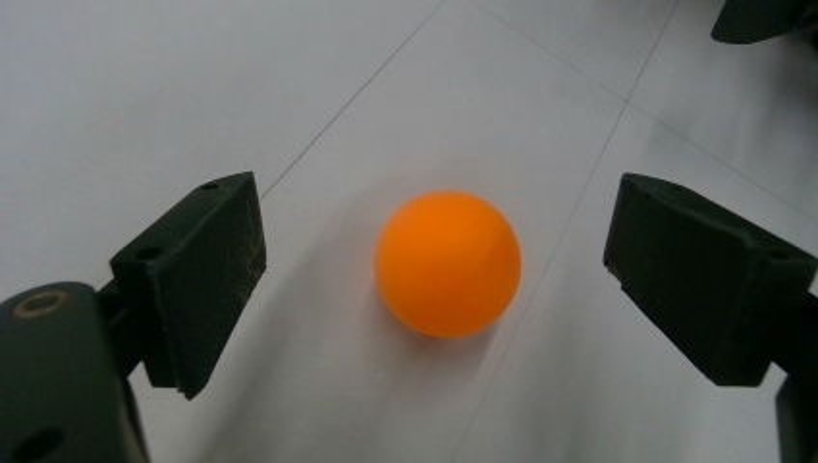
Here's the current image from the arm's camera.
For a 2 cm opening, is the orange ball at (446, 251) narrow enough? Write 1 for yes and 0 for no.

0

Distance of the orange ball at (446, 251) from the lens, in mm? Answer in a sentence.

The camera sees the orange ball at (446, 251) at a depth of 99 mm.

